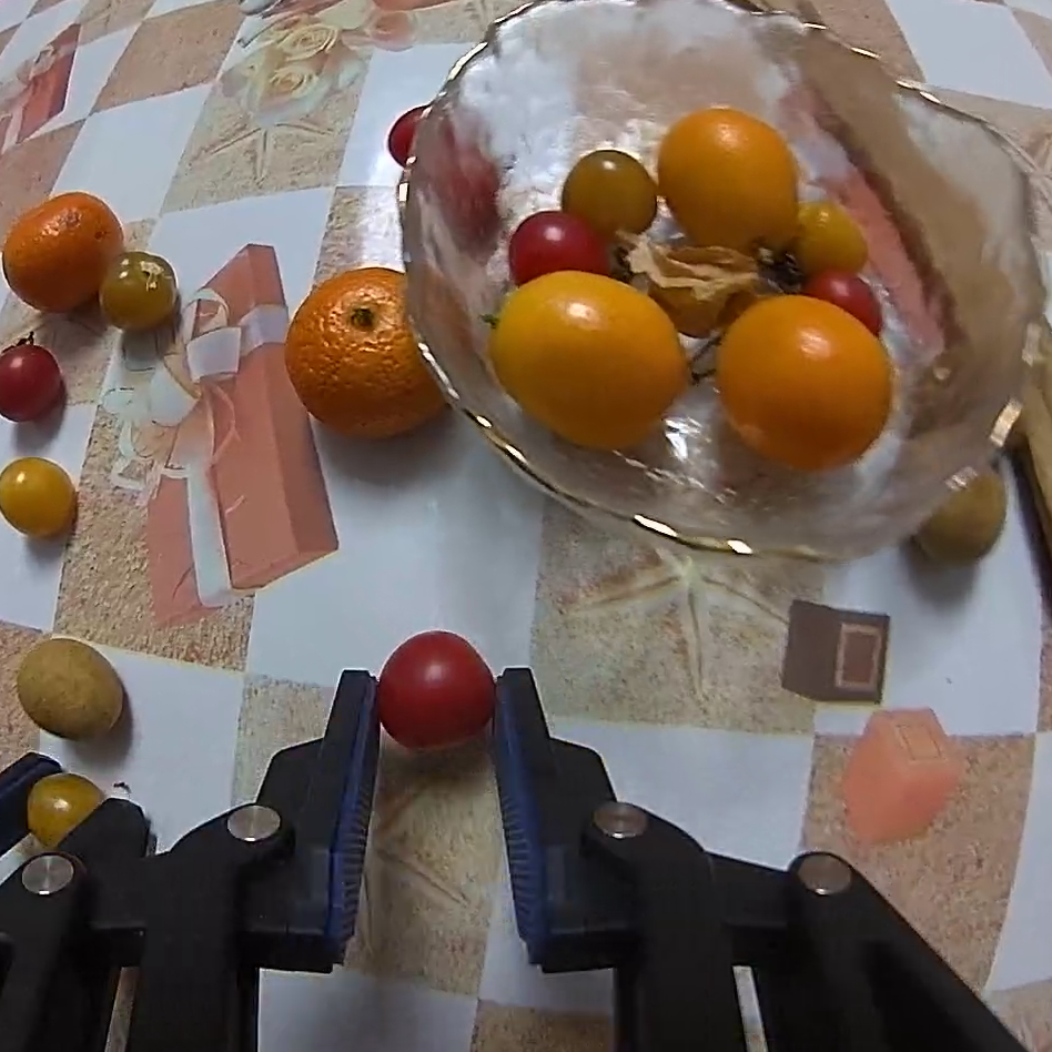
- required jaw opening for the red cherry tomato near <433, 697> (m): 0.021
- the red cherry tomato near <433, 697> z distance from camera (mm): 115
